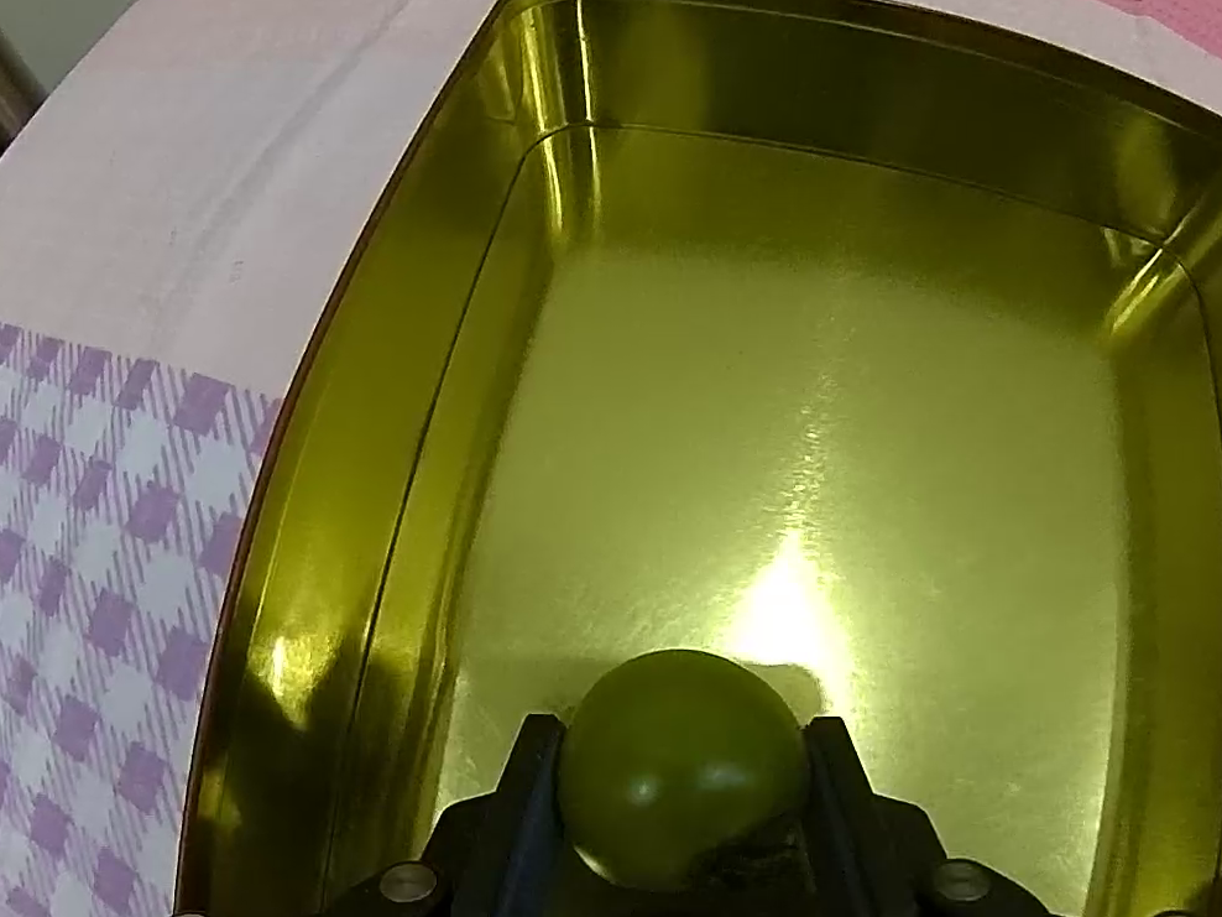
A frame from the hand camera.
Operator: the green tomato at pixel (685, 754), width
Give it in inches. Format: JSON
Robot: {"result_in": 1.5}
